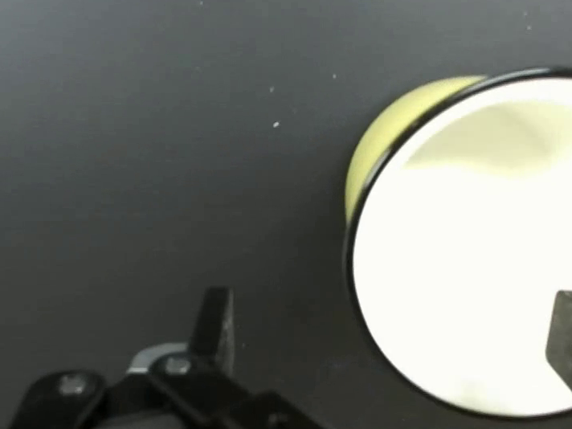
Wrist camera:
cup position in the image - (513, 232)
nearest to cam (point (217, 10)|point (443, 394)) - Point (443, 394)
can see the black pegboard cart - N
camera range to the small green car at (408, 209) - Not visible
